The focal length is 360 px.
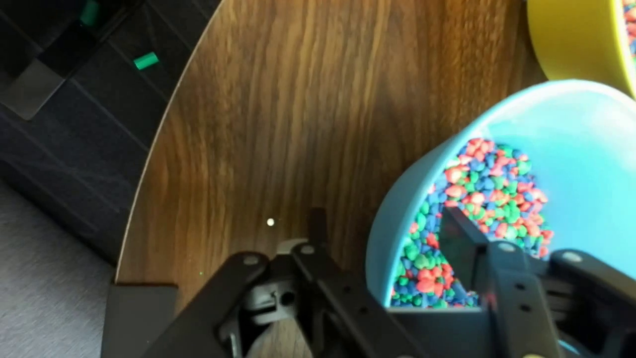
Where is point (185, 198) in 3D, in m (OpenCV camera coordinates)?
(-0.058, 0.007, 0.157)

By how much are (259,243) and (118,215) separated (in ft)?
3.559

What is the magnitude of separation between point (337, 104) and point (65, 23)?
1.092 m

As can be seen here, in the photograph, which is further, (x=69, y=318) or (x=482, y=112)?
(x=69, y=318)

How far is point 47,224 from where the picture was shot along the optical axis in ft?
2.885

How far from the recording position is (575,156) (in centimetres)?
19.2

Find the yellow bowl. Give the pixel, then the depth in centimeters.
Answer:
(579, 42), 17.3 centimeters

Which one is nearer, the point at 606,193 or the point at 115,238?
the point at 606,193

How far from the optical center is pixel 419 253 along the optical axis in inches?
7.37

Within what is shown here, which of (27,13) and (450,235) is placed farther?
(27,13)

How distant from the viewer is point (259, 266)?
11.1 centimetres

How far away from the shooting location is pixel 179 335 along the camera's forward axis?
0.084m

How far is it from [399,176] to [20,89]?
1.014 meters

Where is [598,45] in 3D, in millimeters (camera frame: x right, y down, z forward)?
(123, -60, 162)

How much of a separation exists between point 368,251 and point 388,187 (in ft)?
0.120

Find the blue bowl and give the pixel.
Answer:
[586, 174]

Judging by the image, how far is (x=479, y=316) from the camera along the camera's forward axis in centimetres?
9.4

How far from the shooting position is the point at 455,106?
0.668ft

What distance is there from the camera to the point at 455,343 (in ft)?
0.277
